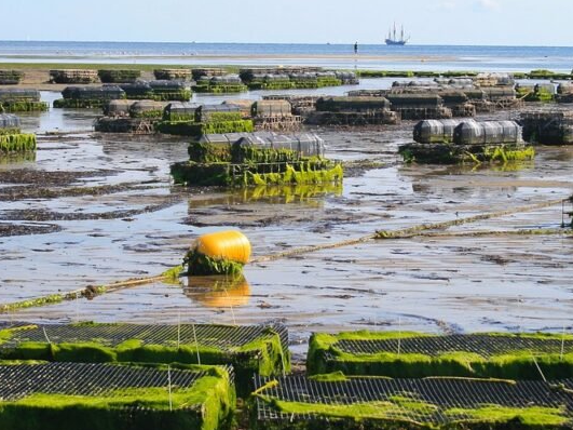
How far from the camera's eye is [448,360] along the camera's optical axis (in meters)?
15.2

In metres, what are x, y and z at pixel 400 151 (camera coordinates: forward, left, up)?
(46.52, -4.26, 2.35)

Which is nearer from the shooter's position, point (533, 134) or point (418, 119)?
point (533, 134)

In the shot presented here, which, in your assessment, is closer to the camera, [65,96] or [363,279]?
[363,279]

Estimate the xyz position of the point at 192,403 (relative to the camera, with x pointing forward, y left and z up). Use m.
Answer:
(13.03, 0.97, -1.94)

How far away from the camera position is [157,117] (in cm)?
6123

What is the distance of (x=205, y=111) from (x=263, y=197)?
2353 centimetres

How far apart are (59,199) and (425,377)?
22.3 metres

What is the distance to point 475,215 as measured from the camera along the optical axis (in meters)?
32.1

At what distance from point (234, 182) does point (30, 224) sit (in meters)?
8.04

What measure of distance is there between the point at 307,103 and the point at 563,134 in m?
20.5

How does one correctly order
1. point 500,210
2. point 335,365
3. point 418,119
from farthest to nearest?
point 418,119
point 500,210
point 335,365

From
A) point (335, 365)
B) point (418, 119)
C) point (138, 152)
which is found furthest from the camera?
point (418, 119)

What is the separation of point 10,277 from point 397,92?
53338mm

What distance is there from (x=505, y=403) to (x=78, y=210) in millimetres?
21452

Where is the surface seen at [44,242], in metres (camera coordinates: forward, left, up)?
(28.02, 5.38, -0.61)

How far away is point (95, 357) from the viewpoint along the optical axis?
15.9m

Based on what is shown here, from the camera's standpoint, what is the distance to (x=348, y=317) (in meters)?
20.4

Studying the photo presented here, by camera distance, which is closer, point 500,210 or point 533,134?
point 500,210

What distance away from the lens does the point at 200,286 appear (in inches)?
908

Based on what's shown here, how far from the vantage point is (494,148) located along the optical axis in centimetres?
4533

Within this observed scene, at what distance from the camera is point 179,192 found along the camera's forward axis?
120 ft

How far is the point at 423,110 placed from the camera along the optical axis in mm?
69042
